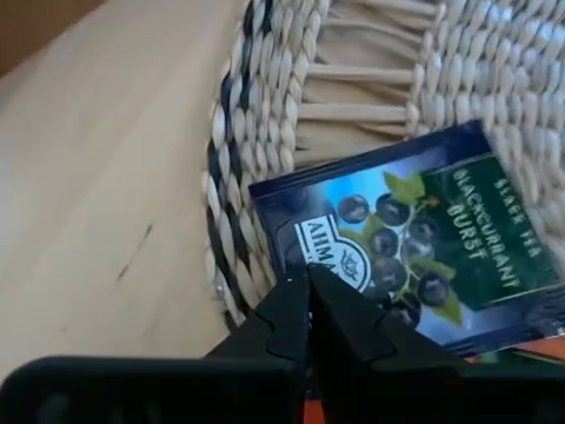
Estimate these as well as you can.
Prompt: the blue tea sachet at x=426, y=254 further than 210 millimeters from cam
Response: No.

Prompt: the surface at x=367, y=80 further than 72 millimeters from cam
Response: Yes.

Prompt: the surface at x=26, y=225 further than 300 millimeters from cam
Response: No.

